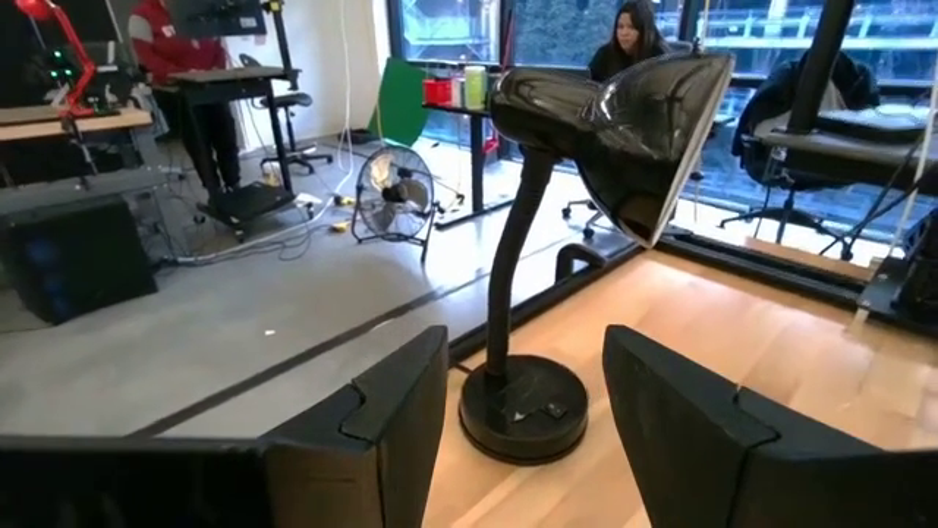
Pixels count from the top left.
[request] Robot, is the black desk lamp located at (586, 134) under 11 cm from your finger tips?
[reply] no
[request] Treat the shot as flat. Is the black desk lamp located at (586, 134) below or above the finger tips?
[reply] above
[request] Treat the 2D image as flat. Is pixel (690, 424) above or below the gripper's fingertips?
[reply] below
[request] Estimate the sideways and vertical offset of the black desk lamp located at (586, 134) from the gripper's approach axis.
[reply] right: 6.7 cm, then up: 3.1 cm
